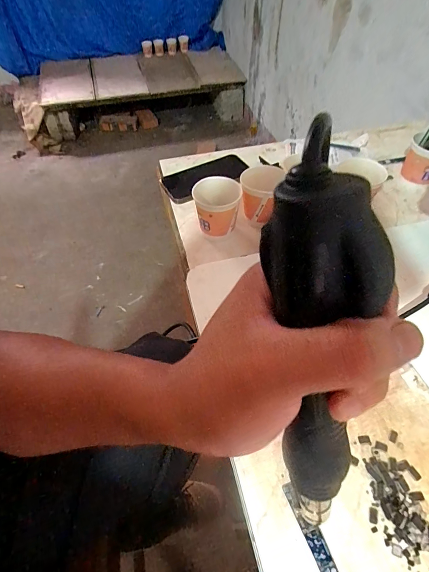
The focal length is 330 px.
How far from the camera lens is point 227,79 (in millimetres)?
2018

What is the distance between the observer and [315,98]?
1.32 meters

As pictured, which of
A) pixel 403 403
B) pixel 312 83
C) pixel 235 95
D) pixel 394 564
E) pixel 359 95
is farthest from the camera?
pixel 235 95

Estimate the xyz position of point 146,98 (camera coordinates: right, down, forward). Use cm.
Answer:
(-40.2, -111.0, 192.7)

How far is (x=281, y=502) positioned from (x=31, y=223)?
167.1 centimetres

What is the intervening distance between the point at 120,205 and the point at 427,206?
1.42m

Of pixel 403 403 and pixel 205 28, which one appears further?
pixel 205 28

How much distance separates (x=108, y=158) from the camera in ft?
6.10

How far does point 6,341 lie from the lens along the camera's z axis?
0.945ft

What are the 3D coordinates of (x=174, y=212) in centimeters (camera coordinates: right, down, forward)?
(-6.6, -12.3, 54.3)

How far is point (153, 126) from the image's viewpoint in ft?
6.74

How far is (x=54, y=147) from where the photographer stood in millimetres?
1976

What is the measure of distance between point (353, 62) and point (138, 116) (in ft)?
4.53

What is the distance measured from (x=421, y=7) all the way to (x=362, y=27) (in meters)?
0.21

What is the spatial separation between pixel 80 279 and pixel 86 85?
1.23 meters

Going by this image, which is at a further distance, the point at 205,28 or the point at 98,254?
the point at 205,28

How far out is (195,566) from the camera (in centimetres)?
77.0

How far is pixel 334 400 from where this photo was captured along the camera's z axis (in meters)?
0.15

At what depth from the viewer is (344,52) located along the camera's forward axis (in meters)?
1.13

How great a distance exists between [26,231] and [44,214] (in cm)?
13.1

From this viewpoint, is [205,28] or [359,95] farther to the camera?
[205,28]

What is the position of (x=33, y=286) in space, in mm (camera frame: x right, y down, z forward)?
(-760, 3, 1368)

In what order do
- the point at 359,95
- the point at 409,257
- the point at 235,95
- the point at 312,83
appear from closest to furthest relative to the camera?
the point at 409,257
the point at 359,95
the point at 312,83
the point at 235,95
